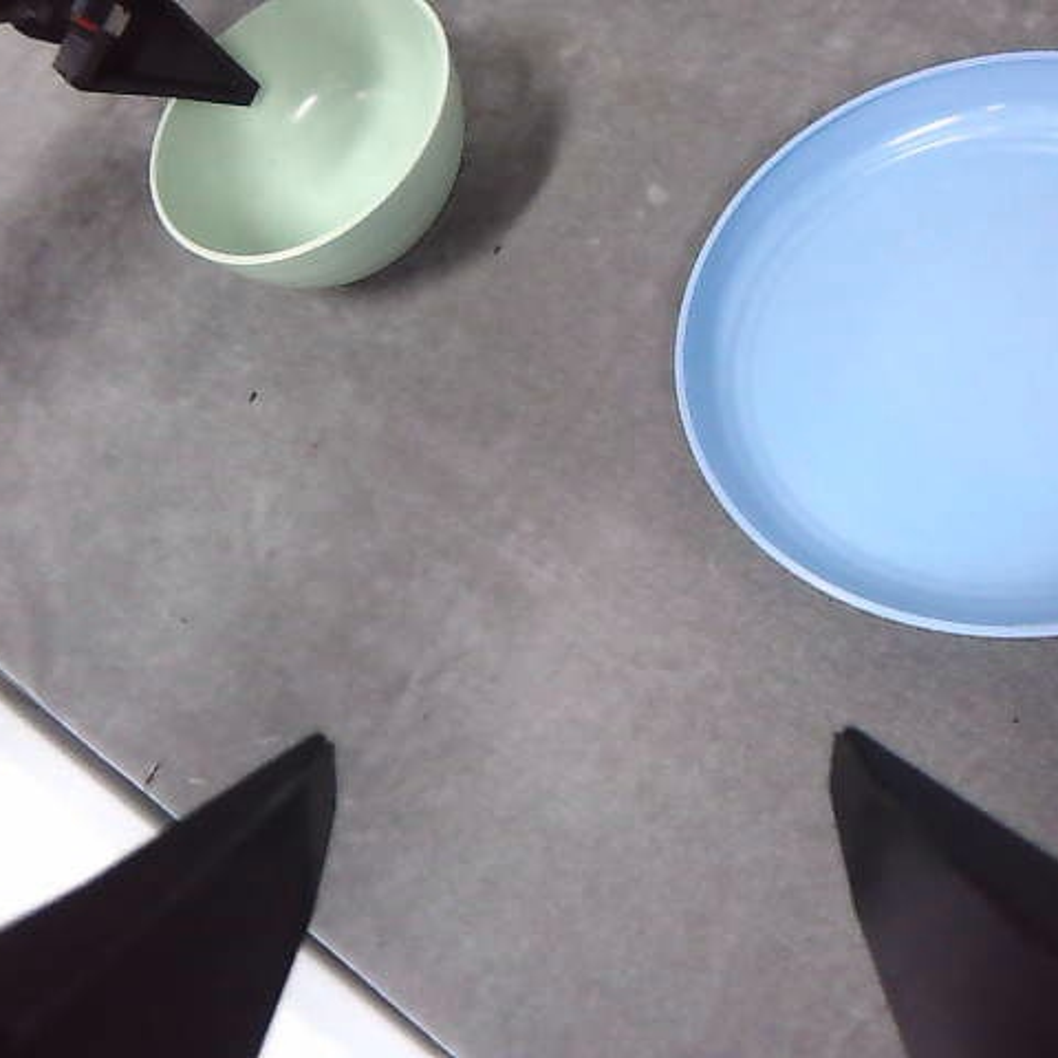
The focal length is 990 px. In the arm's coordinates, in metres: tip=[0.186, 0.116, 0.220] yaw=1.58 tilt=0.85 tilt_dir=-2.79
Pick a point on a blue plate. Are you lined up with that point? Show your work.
Blue plate: at (973, 340)
Going straight down, the gripper lands at: (819, 887)
Gap right in the picture ≈ 0.067 m
Gap up in the picture ≈ 0.169 m
Picture right, in the arm's axes = (cos(yaw), sin(yaw)) = (cos(1.58), sin(1.58)) = (-0.009, 1.000)
Picture up, in the arm's axes = (-sin(yaw), cos(yaw)) = (-1.000, -0.009)
Move = gap right * picture right + gap up * picture up = 0.067 * (-0.009, 1.000) + 0.169 * (-1.000, -0.009) = (-0.170, 0.065) m
Goal = tip + move = (0.186, 0.116) + (-0.170, 0.065) = (0.016, 0.181) m
Distance to move = sqrt((-0.170)^2 + 0.065^2) = 0.182 m
Lined up (within 0.02 m)? 0.182 >= 0.02, so no
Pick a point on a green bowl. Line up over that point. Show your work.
Green bowl: at (311, 186)
Going straight down, the gripper lands at: (819, 887)
Gap right in the picture ≈ -0.192 m
Gap up in the picture ≈ 0.296 m
Picture right, in the arm's axes = (cos(yaw), sin(yaw)) = (cos(1.58), sin(1.58)) = (-0.009, 1.000)
Picture up, in the arm's axes = (-sin(yaw), cos(yaw)) = (-1.000, -0.009)
Move = gap right * picture right + gap up * picture up = -0.192 * (-0.009, 1.000) + 0.296 * (-1.000, -0.009) = (-0.294, -0.195) m
Goal = tip + move = (0.186, 0.116) + (-0.294, -0.195) = (-0.108, -0.079) m
Distance to move = sqrt((-0.294)^2 + (-0.195)^2) = 0.353 m
Lined up before the move (within 0.02 m)? 0.353 >= 0.02, so no
